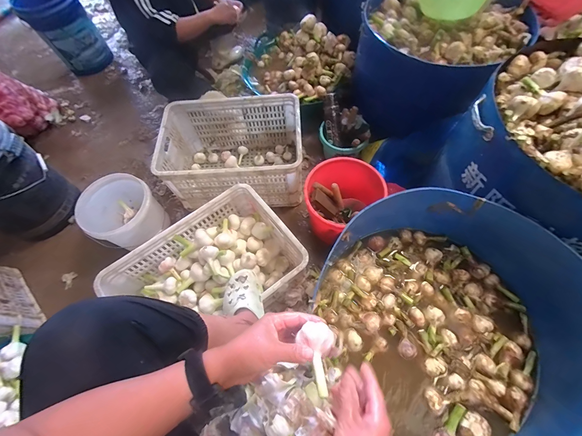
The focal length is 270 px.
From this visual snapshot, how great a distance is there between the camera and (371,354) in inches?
28.70

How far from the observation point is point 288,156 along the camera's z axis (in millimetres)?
1272

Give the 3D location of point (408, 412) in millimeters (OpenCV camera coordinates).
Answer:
(288, 478, 669)

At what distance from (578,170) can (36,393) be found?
36.46 inches

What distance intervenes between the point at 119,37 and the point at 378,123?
1.831m

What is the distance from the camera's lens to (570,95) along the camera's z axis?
63.6 centimetres

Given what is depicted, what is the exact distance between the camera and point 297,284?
90.5 centimetres

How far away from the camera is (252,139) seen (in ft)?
4.186

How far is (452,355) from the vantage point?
71.6cm

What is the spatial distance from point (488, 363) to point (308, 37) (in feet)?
4.372

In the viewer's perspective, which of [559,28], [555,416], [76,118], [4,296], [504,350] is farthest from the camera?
[76,118]

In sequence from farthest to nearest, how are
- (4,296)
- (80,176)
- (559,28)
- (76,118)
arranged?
(76,118)
(80,176)
(559,28)
(4,296)

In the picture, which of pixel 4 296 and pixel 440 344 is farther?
pixel 4 296

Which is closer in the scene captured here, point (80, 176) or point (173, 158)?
point (173, 158)

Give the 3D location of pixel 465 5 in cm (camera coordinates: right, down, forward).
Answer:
(62.0, -75.8, 97.0)

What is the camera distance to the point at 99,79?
62.23 inches

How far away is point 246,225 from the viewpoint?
0.957m

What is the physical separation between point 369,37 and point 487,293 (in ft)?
3.040

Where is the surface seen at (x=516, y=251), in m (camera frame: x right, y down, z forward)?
(0.642, 0.096, 0.777)

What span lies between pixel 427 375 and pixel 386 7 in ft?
4.372

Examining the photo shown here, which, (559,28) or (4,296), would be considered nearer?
(4,296)

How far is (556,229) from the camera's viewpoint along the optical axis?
2.011 ft

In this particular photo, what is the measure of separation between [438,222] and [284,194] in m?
0.560
